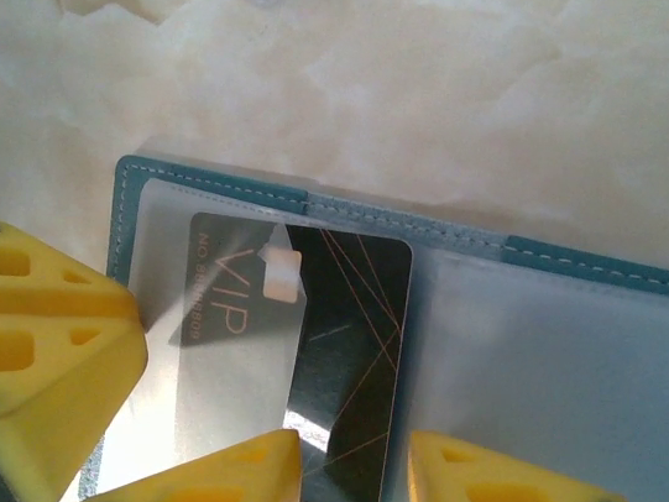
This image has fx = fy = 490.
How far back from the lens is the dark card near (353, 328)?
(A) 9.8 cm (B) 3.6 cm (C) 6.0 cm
(A)
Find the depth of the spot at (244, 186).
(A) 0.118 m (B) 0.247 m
(A)
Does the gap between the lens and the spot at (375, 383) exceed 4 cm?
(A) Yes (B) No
(A)
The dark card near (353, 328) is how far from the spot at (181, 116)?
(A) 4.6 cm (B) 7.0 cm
(B)
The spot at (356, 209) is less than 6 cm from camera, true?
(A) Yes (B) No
(B)
